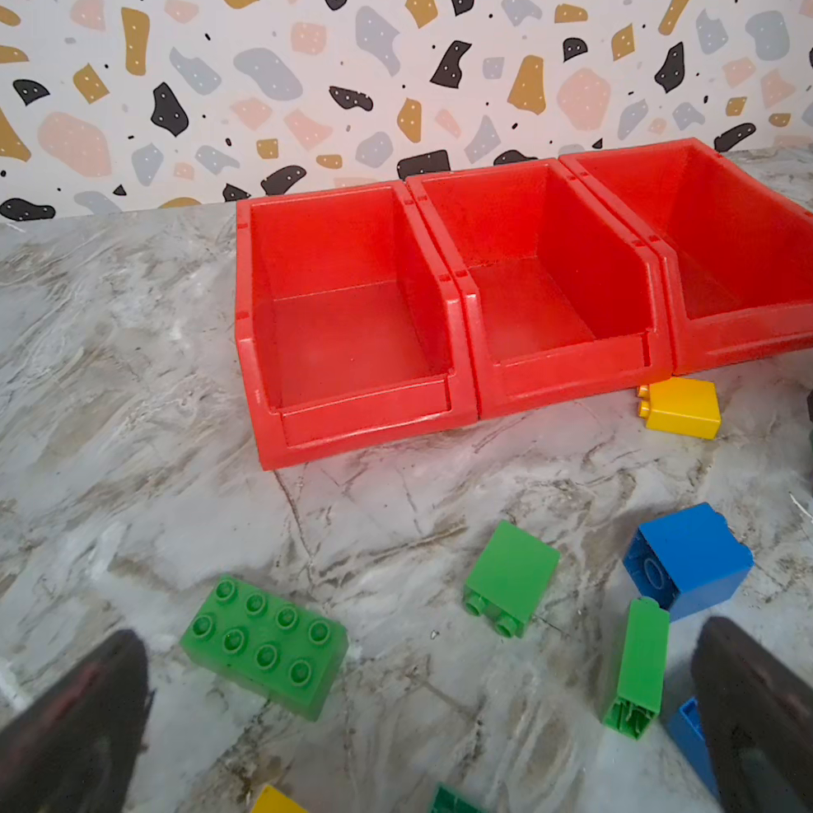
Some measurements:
Q1. A curtain drawn sideways across the camera's view hides the green brick at (255, 639) sooner than the green lego at (513, 571). Was it drawn from the right or left?
A) right
B) left
A1. B)

Q2. If this photo were printed on thin paper and viewed from the printed side, on which side would the green brick at (255, 639) be: left or right?
A) right
B) left
A2. B)

